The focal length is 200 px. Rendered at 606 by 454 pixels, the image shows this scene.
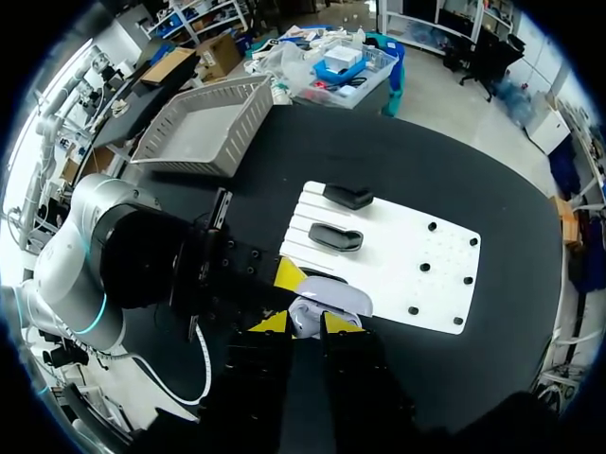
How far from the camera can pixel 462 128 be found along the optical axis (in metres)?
1.101

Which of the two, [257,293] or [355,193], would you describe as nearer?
[257,293]

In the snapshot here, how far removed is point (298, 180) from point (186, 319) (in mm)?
256

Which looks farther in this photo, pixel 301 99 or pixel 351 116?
pixel 301 99

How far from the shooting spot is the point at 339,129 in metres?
0.329

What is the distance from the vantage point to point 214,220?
14.5cm

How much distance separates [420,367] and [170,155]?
2.274ft

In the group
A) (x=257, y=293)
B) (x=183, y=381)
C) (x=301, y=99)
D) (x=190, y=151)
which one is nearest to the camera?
(x=257, y=293)

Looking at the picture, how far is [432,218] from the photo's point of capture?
0.253 meters

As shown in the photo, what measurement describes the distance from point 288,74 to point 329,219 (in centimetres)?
78.2

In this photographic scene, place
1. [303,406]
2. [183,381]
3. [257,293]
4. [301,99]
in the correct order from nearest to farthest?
[257,293]
[303,406]
[183,381]
[301,99]

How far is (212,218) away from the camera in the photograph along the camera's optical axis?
0.144 meters

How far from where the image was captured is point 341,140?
1.053 feet

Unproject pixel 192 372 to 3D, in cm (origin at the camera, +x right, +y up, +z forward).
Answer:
(-21.2, -24.9, 26.2)

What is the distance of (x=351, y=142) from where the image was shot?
31.7cm

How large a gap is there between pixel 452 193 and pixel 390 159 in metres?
0.121

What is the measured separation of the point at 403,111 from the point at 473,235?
1.487m

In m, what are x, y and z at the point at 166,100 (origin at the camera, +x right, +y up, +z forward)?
(-0.817, 0.795, 0.731)

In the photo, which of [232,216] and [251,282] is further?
[232,216]

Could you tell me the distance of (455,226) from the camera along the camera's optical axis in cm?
24.3

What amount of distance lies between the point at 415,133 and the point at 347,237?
0.258 metres

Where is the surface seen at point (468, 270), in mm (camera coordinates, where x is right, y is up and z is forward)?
(240, -49, 224)

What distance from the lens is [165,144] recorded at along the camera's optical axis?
0.422 metres
